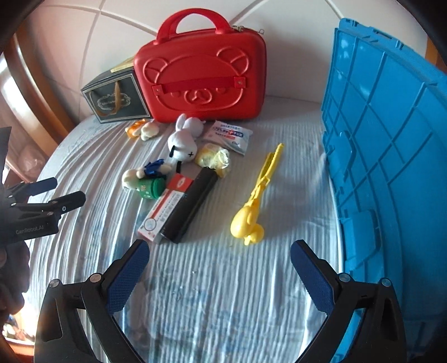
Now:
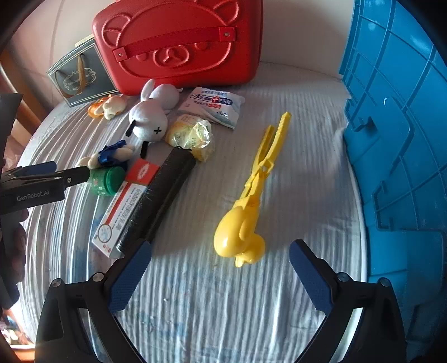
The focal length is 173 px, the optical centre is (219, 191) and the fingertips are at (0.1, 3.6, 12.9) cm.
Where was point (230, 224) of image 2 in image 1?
[241, 216]
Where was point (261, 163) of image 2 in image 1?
[262, 179]
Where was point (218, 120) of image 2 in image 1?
[233, 148]
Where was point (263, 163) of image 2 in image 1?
[263, 179]
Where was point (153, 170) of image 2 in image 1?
[188, 182]
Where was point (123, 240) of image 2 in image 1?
[165, 229]
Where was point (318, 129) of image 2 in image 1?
[306, 153]
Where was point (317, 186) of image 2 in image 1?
[303, 194]
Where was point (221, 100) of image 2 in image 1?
[235, 133]
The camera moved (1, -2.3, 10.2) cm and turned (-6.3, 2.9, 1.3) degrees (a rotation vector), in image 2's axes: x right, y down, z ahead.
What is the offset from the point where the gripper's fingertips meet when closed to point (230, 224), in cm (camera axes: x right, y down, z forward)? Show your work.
Same point in image 1: (241, 216)
Lens distortion: small
Without the rotation = (241, 216) rotated by (6.3, -2.9, -1.3) degrees = (232, 196)
Parallax in y = 196 − 224 = -28 px
Pixels from centre = 196 − 191 = 5 px
Depth = (focal length × move down − pixels from centre × move ahead) / parallax = (173 × (-2.3) − 5 × 10.2) / (-28) = (-397.9 − 51) / (-28) = -448.9 / (-28) = 16.0 cm
Right of the camera = (x − centre x) × depth / focal length = (230 − 219) × 16.0 / 173 = 1.0 cm
Down from the camera = (y − centre y) × depth / focal length = (224 − 191) × 16.0 / 173 = 3.1 cm
From the fingertips = (right, down, depth) − fingertips = (1.0, 3.1, 16.0) − (0.1, 3.6, 12.9) = (0.9, -0.5, 3.1) cm
Is that point where the fingertips would close? no
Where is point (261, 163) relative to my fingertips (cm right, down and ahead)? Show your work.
Same point in image 1: (262, 179)
Lens distortion: small
Without the rotation = (262, 179) rotated by (6.3, -2.9, -1.3) degrees = (253, 159)
Parallax in x = 253 − 261 = -8 px, too small to triangulate
Depth ≈ 18.4 cm
Right of the camera = (x − centre x) × depth / focal length = (261 − 219) × 18.4 / 173 = 4.5 cm
Down from the camera = (y − centre y) × depth / focal length = (163 − 191) × 18.4 / 173 = -3.0 cm
From the fingertips = (right, down, depth) − fingertips = (4.5, -3.0, 18.4) − (0.1, 3.6, 12.9) = (4.4, -6.6, 5.5) cm
Is that point where the fingertips would close? no
